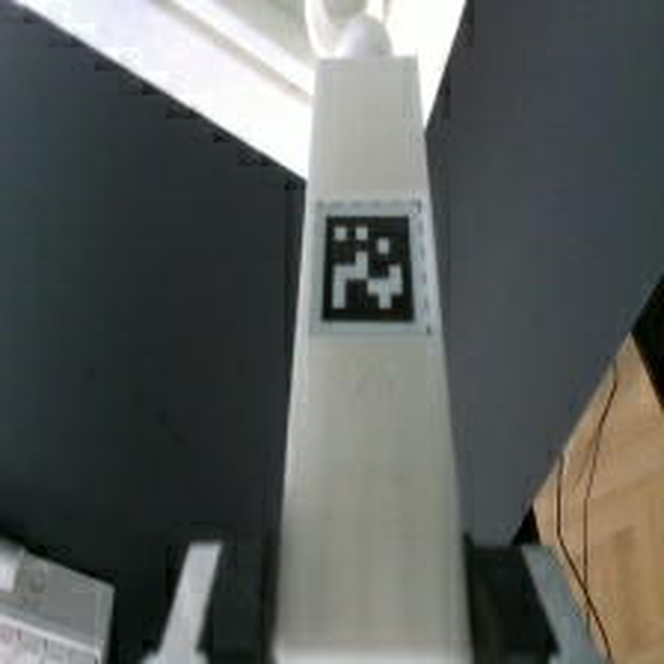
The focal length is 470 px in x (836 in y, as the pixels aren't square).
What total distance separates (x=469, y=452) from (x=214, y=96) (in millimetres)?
218

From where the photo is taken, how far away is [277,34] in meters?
0.213

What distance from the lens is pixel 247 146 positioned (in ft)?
0.819

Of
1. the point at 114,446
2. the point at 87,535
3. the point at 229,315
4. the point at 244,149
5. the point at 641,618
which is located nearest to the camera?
the point at 244,149

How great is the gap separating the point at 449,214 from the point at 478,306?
0.043 meters

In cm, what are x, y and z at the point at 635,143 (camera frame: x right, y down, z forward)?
(15.7, -5.4, 24.7)

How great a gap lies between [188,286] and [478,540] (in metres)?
0.240

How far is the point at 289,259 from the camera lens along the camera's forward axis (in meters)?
0.275

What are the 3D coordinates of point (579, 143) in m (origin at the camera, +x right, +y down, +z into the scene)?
(0.128, -0.054, 0.247)

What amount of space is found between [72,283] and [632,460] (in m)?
1.726

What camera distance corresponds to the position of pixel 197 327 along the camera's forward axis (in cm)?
29.4

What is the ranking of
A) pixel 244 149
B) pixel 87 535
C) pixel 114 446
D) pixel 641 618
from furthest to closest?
pixel 641 618
pixel 87 535
pixel 114 446
pixel 244 149

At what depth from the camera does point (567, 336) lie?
0.293 metres

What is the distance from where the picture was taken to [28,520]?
1.192 ft

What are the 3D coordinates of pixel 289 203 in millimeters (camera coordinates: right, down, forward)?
(-27, -39, 261)

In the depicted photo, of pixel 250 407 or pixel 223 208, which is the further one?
pixel 250 407

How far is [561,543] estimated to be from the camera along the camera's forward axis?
66.90 inches

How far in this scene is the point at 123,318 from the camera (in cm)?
29.2

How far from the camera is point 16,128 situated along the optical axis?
247mm

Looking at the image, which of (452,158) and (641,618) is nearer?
(452,158)

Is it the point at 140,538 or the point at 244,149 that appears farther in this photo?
the point at 140,538

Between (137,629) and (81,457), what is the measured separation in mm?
126

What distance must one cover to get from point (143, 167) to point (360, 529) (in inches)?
8.65
